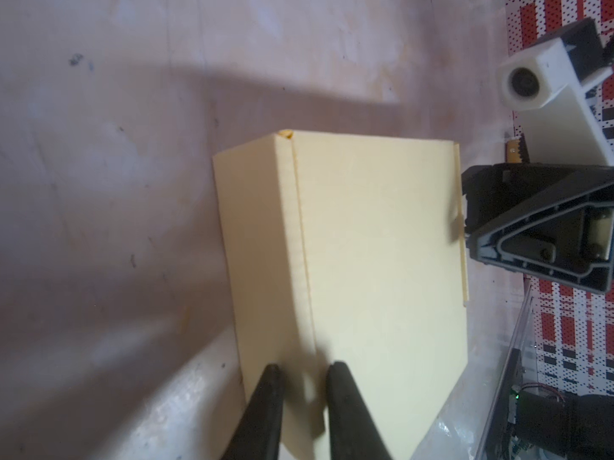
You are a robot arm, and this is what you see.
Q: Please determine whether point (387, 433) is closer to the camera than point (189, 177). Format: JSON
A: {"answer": false}
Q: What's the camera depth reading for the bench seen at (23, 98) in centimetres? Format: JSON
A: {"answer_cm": 7.1}
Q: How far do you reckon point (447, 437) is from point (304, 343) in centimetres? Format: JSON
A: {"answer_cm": 28.9}
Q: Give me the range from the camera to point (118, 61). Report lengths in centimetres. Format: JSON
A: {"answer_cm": 8.5}
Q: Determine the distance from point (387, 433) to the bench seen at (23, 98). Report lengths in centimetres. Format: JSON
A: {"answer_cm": 16.5}
